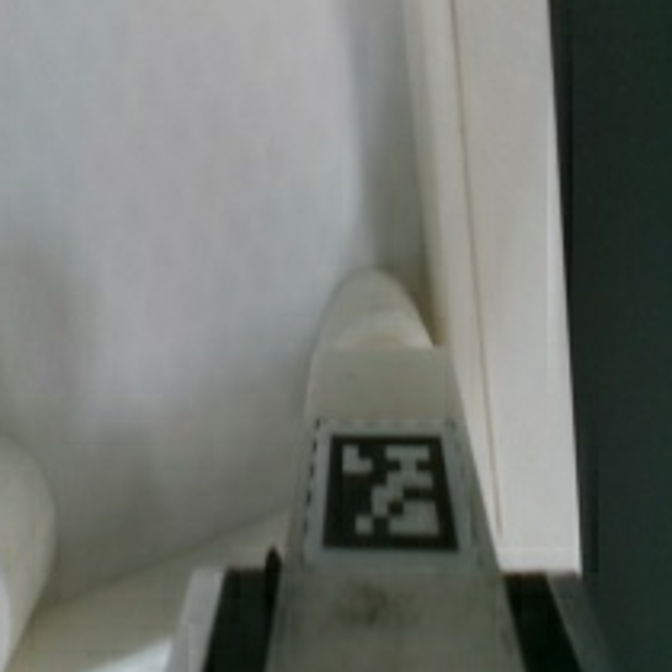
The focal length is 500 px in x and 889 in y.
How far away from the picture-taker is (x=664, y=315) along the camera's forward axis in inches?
6.01

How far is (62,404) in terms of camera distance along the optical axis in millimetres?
147

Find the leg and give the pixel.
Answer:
(385, 433)

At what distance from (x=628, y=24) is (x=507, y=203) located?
0.06 metres

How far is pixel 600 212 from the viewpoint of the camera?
14.7 centimetres

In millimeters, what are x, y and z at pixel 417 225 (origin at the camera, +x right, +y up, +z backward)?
(23, 18, -142)

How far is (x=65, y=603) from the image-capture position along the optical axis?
0.16 m

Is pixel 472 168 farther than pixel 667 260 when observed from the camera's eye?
No

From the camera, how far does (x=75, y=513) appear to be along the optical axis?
0.497 feet

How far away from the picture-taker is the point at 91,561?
0.505ft

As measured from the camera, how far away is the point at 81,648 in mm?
140

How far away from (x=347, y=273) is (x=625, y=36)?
0.09m

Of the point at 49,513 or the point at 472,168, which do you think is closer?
the point at 472,168

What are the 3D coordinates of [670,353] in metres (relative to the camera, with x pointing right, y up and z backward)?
(0.104, -0.003, -0.155)

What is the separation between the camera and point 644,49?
14.0cm

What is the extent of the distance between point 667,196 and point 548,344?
0.187 feet

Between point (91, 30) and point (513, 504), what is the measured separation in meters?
0.13
